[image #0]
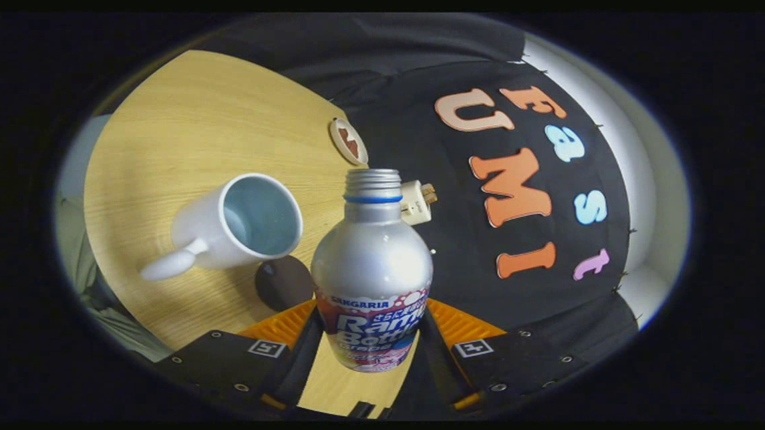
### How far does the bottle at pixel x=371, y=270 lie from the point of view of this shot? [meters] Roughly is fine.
Roughly 0.09 m.

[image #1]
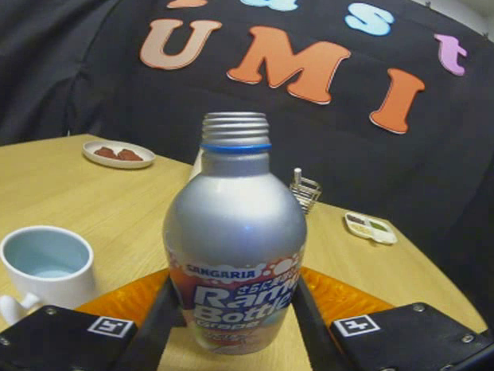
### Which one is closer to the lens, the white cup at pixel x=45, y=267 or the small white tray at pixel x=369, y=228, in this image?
The white cup.

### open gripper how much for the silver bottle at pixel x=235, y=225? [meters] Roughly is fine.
Roughly 0.06 m.

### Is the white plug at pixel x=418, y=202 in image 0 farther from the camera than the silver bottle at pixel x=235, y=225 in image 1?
Yes.

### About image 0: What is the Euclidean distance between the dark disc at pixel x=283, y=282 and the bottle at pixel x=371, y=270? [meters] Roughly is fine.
Roughly 0.21 m.

